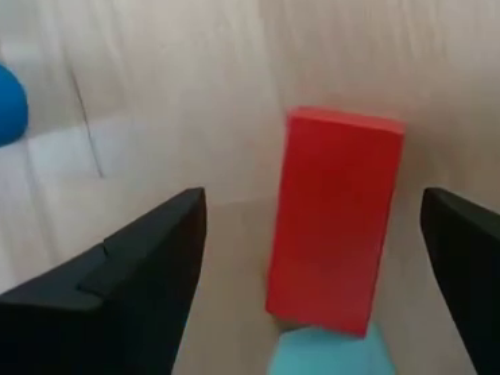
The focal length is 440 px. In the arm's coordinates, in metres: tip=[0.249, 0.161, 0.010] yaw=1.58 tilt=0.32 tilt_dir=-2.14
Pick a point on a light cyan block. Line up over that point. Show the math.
Light cyan block: at (325, 354)
Going straight down, the gripper lands at: (320, 194)
Offset right in the image ≈ 0.003 m
Offset up in the image ≈ -0.051 m
Image right, in the arm's axes = (cos(yaw), sin(yaw)) = (cos(1.58), sin(1.58)) = (-0.009, 1.000)
Image up, in the arm's axes = (-sin(yaw), cos(yaw)) = (-1.000, -0.009)
Move = offset right × image right + offset up × image up = 0.003 × (-0.009, 1.000) + (-0.051) × (-1.000, -0.009) = (0.051, 0.003) m
New position = tip + move = (0.249, 0.161) + (0.051, 0.003) = (0.300, 0.164) m
Length of the move = √(0.051² + 0.003²) = 0.051 m
Lined up to begin with (within 0.02 m)? 0.051 ≥ 0.02, so no
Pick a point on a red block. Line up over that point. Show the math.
Red block: at (333, 220)
Going straight down, the gripper lands at: (320, 194)
Offset right in the image ≈ 0.004 m
Offset up in the image ≈ -0.006 m
Image right, in the arm's axes = (cos(yaw), sin(yaw)) = (cos(1.58), sin(1.58)) = (-0.009, 1.000)
Image up, in the arm's axes = (-sin(yaw), cos(yaw)) = (-1.000, -0.009)
Move = offset right × image right + offset up × image up = 0.004 × (-0.009, 1.000) + (-0.006) × (-1.000, -0.009) = (0.006, 0.004) m
New position = tip + move = (0.249, 0.161) + (0.006, 0.004) = (0.255, 0.165) m
Length of the move = √(0.006² + 0.004²) = 0.007 m
Lined up to begin with (within 0.02 m)? 0.007 < 0.02, so yes
